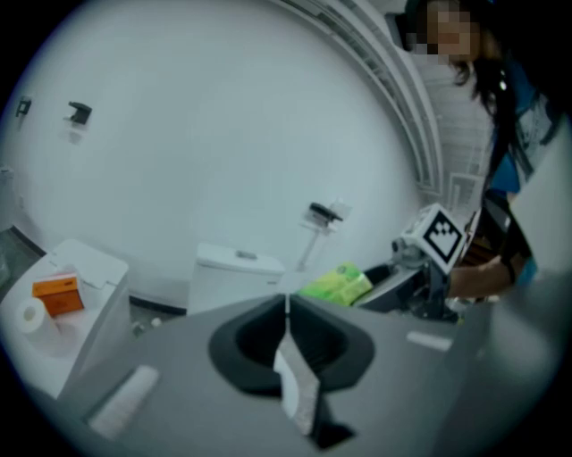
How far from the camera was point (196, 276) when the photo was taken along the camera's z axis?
0.387 meters

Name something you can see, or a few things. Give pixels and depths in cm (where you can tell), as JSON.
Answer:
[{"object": "roll", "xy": [338, 285], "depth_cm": 15.4}, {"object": "holder", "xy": [323, 212]}]

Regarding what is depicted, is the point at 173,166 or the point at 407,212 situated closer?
the point at 173,166

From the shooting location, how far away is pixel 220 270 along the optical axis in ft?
1.381

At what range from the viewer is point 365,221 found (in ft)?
4.454

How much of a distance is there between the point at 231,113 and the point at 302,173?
553 millimetres

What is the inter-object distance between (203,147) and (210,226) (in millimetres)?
417

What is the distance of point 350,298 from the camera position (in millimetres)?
140

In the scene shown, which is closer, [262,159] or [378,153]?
[262,159]

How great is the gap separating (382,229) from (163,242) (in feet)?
7.272

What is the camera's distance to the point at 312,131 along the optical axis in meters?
0.791

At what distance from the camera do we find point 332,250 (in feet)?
3.941

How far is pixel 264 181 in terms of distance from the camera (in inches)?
29.76

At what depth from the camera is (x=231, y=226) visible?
739 millimetres

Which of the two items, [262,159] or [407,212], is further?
[407,212]

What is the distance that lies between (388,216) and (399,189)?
1.650 ft

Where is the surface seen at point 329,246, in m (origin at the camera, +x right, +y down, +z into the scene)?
(0.370, 0.168, 1.169)

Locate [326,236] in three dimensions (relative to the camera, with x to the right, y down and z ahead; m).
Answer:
(0.315, 0.065, 1.069)
